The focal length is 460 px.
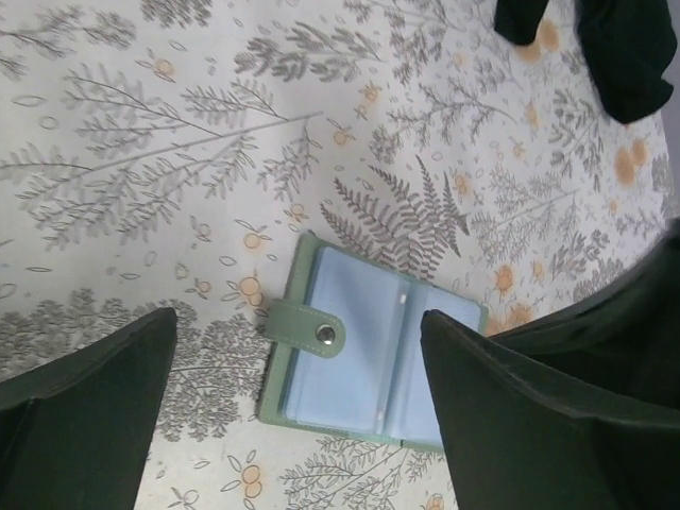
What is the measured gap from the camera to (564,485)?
0.232 ft

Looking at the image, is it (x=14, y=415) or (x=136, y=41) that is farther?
(x=136, y=41)

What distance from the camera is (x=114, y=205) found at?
20.0 cm

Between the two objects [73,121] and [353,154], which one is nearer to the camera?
[73,121]

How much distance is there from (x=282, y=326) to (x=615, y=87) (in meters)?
0.415

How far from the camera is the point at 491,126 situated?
0.365 meters

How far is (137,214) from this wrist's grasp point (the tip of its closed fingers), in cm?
10.7

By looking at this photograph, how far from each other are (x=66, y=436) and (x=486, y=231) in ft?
1.048

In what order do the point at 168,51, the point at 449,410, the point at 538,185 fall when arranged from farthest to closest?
the point at 538,185 > the point at 168,51 > the point at 449,410

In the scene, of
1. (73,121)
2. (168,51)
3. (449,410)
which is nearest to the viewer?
(449,410)

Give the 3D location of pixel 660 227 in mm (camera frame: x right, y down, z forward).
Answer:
(349, -30, 523)

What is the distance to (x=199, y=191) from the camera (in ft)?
0.736

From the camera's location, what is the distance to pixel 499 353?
10.6cm

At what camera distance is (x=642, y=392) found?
6.28 inches

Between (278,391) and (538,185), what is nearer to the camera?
(278,391)

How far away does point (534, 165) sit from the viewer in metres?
0.394

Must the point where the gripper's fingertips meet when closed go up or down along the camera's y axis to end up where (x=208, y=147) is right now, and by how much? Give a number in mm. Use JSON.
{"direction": "up", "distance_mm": 75}

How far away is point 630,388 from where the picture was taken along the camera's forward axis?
0.545 feet

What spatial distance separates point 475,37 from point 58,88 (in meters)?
0.302

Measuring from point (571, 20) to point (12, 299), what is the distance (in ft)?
1.667

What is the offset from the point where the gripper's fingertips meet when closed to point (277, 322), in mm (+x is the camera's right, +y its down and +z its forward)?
(-19, 15, 87)

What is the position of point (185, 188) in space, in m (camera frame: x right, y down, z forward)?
(-0.076, -0.033, 0.220)

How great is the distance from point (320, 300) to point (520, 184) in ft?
0.715

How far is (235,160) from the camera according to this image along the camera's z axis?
237mm

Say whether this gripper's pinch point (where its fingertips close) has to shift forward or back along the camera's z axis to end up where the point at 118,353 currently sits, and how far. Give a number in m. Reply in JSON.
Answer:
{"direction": "back", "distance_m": 0.049}

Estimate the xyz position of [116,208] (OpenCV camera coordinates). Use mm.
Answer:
(-102, -21, 201)

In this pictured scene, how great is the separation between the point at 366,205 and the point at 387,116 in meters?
0.064
